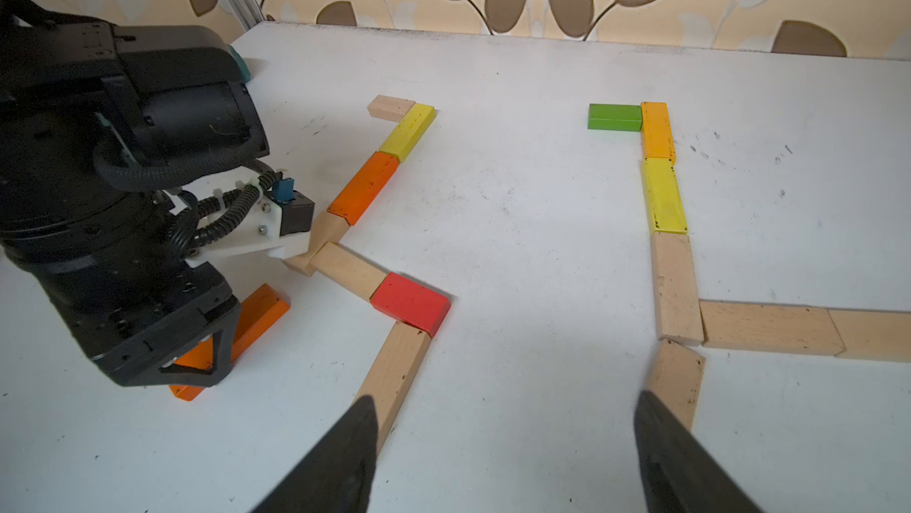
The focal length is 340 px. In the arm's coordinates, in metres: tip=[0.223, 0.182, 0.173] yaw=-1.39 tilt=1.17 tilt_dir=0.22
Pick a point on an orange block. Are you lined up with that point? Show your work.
Orange block: at (365, 186)
Going straight down, the gripper lands at: (520, 485)
Gap right in the picture ~ -0.162 m
Gap up in the picture ~ 0.250 m
Picture right, in the arm's axes = (cos(yaw), sin(yaw)) = (cos(-1.39), sin(-1.39)) = (0.180, -0.984)
Picture up, in the arm's axes = (-sin(yaw), cos(yaw)) = (0.984, 0.180)
Move = gap right * picture right + gap up * picture up = -0.162 * (0.180, -0.984) + 0.250 * (0.984, 0.180) = (0.217, 0.204) m
Goal = tip + move = (0.223, 0.182) + (0.217, 0.204) = (0.440, 0.386) m
Distance to move = sqrt(0.217**2 + 0.204**2) = 0.298 m
Lined up (within 0.02 m)? 0.298 >= 0.02, so no
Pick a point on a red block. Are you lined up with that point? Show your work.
Red block: at (402, 299)
Going straight down, the gripper lands at: (520, 485)
Gap right in the picture ~ -0.095 m
Gap up in the picture ~ 0.119 m
Picture right, in the arm's axes = (cos(yaw), sin(yaw)) = (cos(-1.39), sin(-1.39)) = (0.180, -0.984)
Picture up, in the arm's axes = (-sin(yaw), cos(yaw)) = (0.984, 0.180)
Move = gap right * picture right + gap up * picture up = -0.095 * (0.180, -0.984) + 0.119 * (0.984, 0.180) = (0.100, 0.115) m
Goal = tip + move = (0.223, 0.182) + (0.100, 0.115) = (0.323, 0.297) m
Distance to move = sqrt(0.100**2 + 0.115**2) = 0.152 m
Lined up (within 0.02 m)? 0.152 >= 0.02, so no
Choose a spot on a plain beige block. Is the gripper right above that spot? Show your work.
Plain beige block: at (755, 327)
Going straight down, the gripper lands at: (520, 485)
Gap right in the picture ~ 0.182 m
Gap up in the picture ~ 0.091 m
Picture right, in the arm's axes = (cos(yaw), sin(yaw)) = (cos(-1.39), sin(-1.39)) = (0.180, -0.984)
Picture up, in the arm's axes = (-sin(yaw), cos(yaw)) = (0.984, 0.180)
Move = gap right * picture right + gap up * picture up = 0.182 * (0.180, -0.984) + 0.091 * (0.984, 0.180) = (0.122, -0.163) m
Goal = tip + move = (0.223, 0.182) + (0.122, -0.163) = (0.345, 0.019) m
Distance to move = sqrt(0.122**2 + (-0.163)**2) = 0.204 m
Lined up (within 0.02 m)? 0.204 >= 0.02, so no
